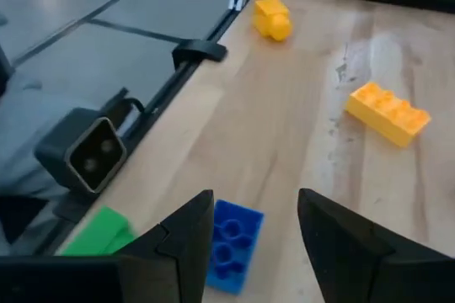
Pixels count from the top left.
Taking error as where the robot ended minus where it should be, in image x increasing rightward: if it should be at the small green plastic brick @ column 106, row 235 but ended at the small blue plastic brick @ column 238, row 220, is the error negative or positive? Positive.
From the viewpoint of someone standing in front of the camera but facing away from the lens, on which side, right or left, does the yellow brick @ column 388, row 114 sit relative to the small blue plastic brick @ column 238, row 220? Right.
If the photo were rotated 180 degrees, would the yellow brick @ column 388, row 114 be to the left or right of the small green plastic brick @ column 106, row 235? Left.
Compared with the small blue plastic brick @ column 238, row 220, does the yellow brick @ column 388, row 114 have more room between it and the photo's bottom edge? Yes.
